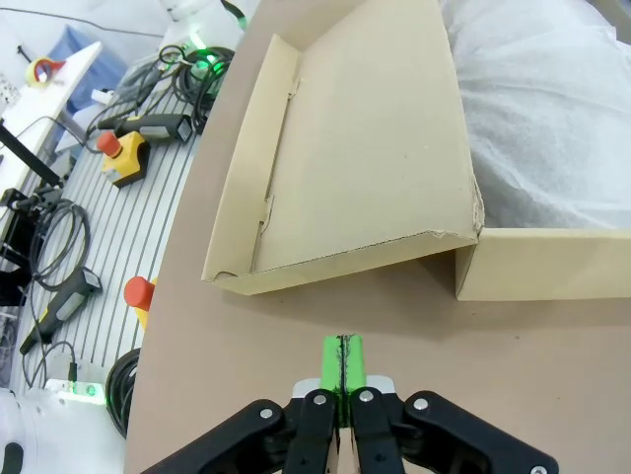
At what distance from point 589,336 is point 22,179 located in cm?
102.3

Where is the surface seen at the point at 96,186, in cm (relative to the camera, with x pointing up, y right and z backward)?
(12.8, -46.8, -65.9)

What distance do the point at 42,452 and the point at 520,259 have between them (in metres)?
0.495

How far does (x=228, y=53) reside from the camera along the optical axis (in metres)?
0.647

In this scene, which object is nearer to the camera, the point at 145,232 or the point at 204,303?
the point at 204,303

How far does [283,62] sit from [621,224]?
401 millimetres

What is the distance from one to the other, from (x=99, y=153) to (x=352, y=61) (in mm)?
672

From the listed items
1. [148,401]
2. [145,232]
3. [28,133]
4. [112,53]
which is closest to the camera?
[148,401]

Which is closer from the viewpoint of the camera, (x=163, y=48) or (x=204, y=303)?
(x=204, y=303)

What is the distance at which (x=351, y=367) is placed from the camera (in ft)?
0.386

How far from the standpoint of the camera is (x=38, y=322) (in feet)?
1.675

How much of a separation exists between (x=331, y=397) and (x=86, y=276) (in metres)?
0.558

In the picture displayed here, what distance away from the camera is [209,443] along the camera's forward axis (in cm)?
8.6

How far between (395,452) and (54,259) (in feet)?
2.548

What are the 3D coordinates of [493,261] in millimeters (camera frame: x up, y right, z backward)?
(-8, 96, -176)

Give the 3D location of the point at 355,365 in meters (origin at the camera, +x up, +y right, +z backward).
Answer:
(-0.041, 0.014, -0.118)

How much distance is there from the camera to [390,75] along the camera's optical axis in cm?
25.4

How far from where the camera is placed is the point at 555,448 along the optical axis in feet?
0.623

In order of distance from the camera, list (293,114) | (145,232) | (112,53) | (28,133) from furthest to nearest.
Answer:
(112,53), (28,133), (145,232), (293,114)

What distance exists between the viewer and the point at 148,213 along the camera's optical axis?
57.0cm

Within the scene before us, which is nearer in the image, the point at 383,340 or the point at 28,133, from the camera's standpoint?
the point at 383,340

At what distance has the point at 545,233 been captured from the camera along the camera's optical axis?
14.2 centimetres

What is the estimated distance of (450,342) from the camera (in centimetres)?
24.9
